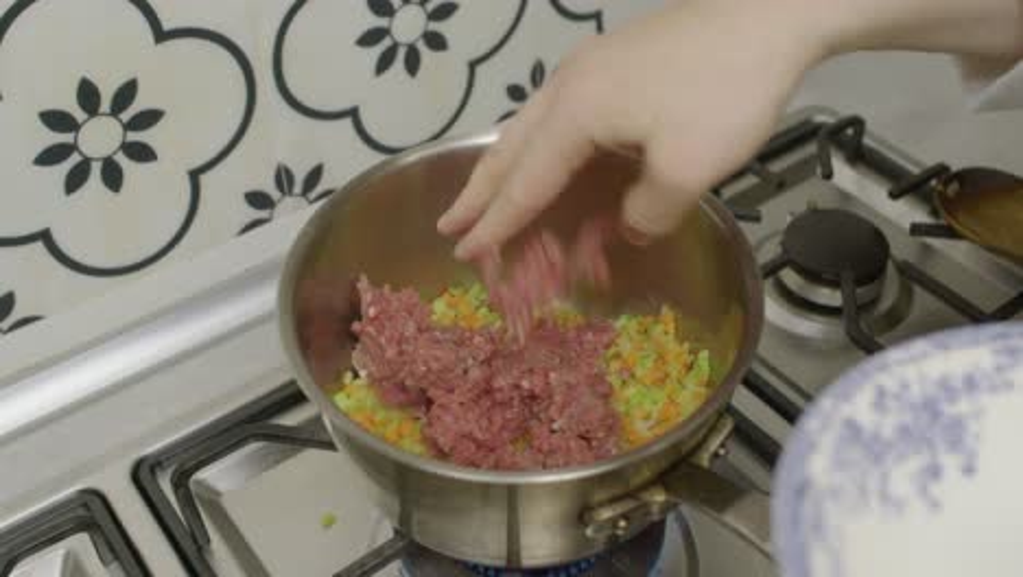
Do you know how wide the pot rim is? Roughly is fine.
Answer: My estimate is 217 millimetres.
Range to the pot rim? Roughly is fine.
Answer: Looks like 830 millimetres.
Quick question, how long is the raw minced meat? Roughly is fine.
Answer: Roughly 146 millimetres at its longest.
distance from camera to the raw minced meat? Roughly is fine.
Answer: 962 millimetres from the camera.
